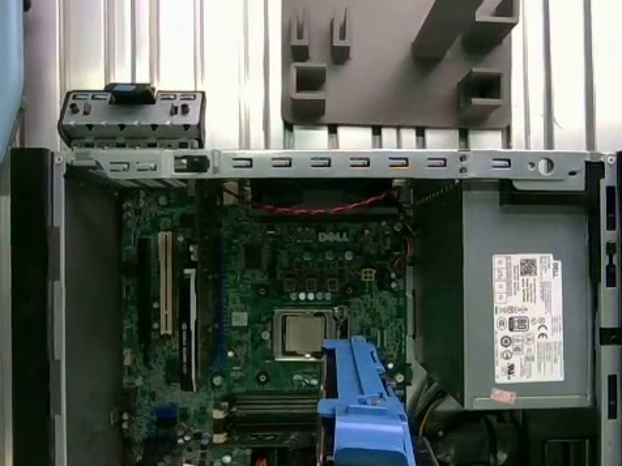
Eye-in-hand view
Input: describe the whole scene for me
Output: An open desktop PC case sits on a ribbed metal surface, with a green circuit board inside and a grey power supply on the right. A blue plastic part sticks up from the bottom edge over the board. Above the case are a dark grey moulded plate and a smaller black and silver part.
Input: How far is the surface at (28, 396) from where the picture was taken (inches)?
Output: Roughly 11.2 inches
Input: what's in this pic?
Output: A top-down view into an open computer case showing its internals, with a couple of loose-looking grey and black parts on the metal surface above it.
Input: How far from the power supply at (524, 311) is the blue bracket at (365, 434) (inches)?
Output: Roughly 8.5 inches
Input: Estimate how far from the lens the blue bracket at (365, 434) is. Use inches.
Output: Roughly 4.8 inches
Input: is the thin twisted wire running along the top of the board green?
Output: No, it's red.
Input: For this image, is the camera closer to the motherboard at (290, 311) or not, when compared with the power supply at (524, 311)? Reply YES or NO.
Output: NO
